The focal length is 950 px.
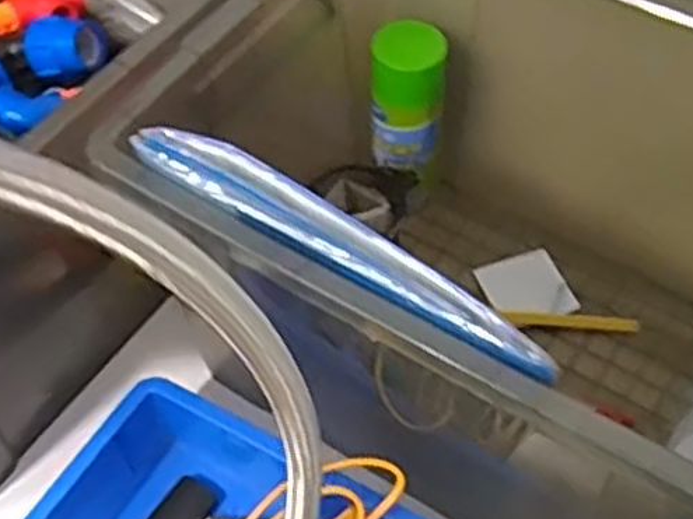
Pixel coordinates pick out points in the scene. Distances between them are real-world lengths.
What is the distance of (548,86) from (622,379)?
26.7 centimetres

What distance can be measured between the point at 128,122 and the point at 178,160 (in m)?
0.062

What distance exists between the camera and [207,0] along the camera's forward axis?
69.4cm

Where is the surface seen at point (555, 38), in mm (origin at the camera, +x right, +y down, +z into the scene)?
(177, -187, 800)

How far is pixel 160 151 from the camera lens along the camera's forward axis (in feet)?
1.901

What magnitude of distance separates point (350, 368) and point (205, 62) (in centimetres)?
30.8

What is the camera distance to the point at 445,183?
978 millimetres

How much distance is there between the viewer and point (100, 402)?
836 millimetres

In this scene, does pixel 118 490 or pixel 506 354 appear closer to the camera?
pixel 506 354

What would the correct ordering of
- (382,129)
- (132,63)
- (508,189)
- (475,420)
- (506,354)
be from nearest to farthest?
1. (506,354)
2. (132,63)
3. (475,420)
4. (382,129)
5. (508,189)

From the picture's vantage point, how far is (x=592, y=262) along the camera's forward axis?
91.9 centimetres

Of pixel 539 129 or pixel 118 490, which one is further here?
pixel 539 129

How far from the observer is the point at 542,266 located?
876 millimetres

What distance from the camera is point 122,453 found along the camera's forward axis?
29.42 inches

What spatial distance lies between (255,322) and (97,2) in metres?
0.626

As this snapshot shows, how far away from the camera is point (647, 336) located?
33.15 inches

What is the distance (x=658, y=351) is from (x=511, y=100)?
0.858 ft

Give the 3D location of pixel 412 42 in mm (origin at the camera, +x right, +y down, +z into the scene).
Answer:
(55, -183, 797)

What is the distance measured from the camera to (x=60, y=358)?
0.849 metres

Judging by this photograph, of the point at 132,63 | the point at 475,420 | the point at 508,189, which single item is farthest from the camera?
the point at 508,189

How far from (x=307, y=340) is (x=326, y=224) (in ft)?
1.059

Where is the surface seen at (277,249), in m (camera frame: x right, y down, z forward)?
(-0.039, -0.006, 0.539)
